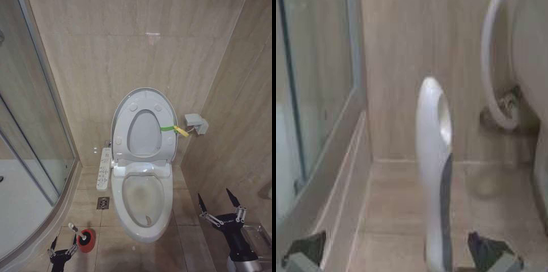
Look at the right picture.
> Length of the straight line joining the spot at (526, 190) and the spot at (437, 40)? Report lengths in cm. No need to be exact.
37 cm
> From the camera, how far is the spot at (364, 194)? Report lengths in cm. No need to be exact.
83 cm
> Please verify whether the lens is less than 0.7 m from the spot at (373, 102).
No
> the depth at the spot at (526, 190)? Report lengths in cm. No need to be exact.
89 cm
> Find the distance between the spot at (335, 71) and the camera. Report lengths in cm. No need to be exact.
71 cm
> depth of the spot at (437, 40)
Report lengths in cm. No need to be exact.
84 cm
